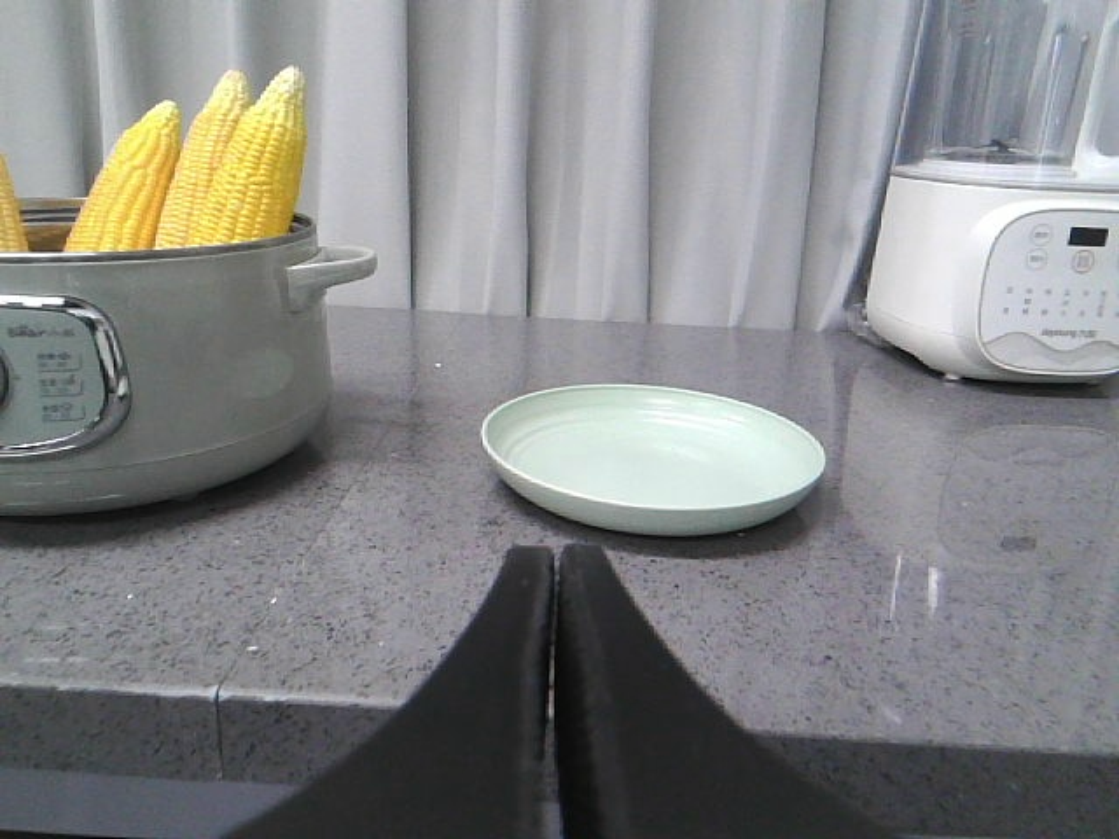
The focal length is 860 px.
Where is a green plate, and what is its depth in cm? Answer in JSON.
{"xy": [654, 457], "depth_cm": 53.2}
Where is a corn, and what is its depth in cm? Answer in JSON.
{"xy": [194, 165], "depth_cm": 52.8}
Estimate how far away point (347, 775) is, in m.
0.07
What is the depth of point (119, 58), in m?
0.84
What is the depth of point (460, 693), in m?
0.08
